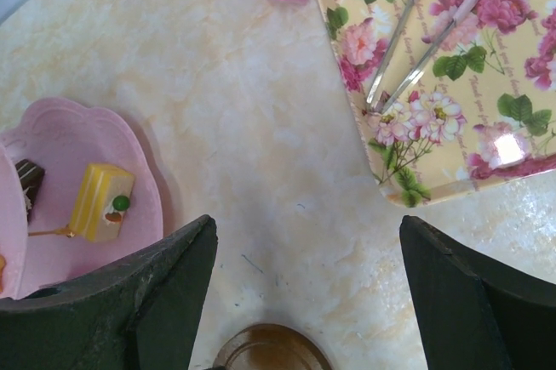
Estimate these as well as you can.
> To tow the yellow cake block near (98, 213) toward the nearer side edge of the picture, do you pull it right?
No.
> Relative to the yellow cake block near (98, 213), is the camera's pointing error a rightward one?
Yes.
